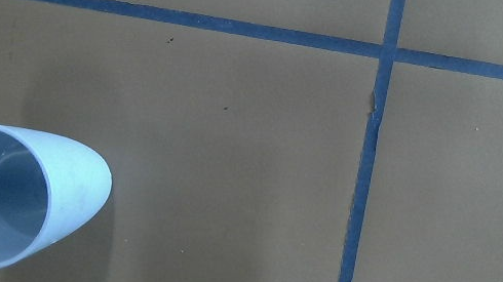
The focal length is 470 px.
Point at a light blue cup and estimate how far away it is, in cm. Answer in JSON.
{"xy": [32, 185], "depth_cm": 33.2}
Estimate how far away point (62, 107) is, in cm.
35.6
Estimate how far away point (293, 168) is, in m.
0.35
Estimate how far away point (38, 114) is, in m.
0.36
